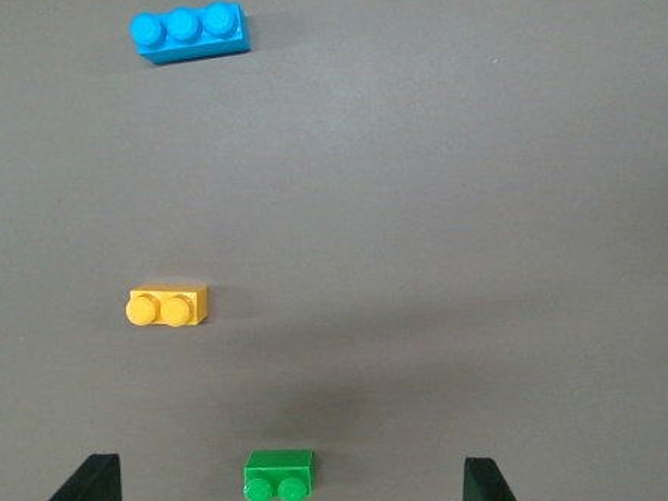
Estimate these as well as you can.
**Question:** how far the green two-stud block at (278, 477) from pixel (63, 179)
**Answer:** Close to 35.1 centimeters.

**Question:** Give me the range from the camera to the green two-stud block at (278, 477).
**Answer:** Around 54.4 centimeters.

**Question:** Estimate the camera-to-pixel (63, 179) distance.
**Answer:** Its depth is about 55.7 centimeters.

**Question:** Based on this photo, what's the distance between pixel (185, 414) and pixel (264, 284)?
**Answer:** My estimate is 15.7 centimeters.

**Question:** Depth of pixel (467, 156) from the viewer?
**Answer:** I'd estimate 54.4 centimeters.

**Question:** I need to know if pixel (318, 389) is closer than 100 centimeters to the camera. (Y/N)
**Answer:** Y.

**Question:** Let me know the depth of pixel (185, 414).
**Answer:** Maybe 58.3 centimeters.

